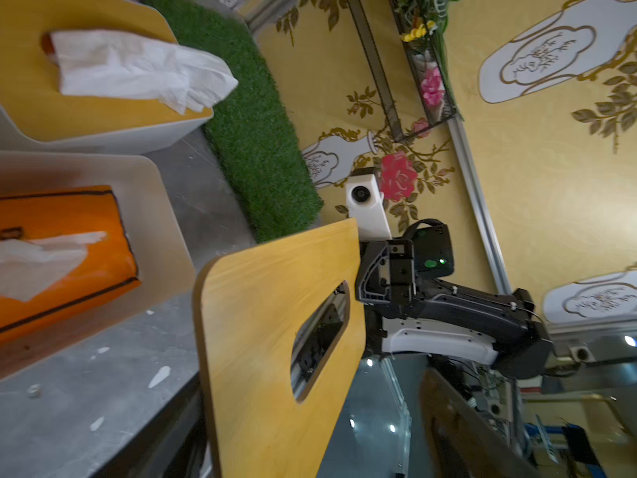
Prompt: Is the distance from the camera to pixel [389, 433] greater than the distance to pixel [152, 100]? Return JSON.
Response: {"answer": true}

Prompt: What distance is pixel [460, 17] from the camera at in centimetres? Return JSON.
Response: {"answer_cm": 60.2}

Prompt: Next, the distance between pixel [446, 410] and pixel [152, 100]. Measure in centimetres. Return JSON.
Response: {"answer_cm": 33.7}

Prompt: Is it pixel [376, 156] or pixel [266, 153] that's closer to the camera? Return JSON.
Response: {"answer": "pixel [266, 153]"}

